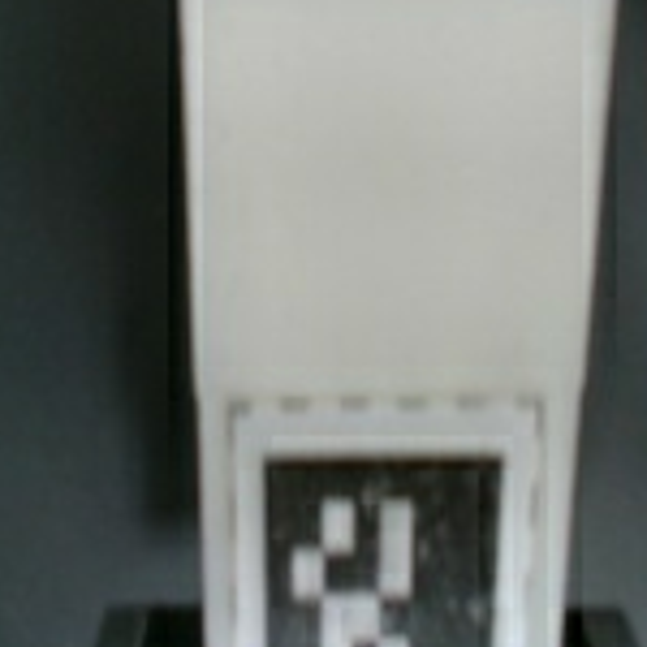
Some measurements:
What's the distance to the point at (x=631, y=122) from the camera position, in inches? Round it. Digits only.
5
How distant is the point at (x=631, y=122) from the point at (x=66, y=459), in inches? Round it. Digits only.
4
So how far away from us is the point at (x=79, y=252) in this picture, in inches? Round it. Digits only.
5
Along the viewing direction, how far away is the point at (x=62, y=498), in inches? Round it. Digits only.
5
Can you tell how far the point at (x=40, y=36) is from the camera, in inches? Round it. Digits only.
4
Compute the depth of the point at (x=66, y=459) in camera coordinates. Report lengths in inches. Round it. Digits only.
5
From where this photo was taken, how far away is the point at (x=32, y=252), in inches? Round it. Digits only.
5
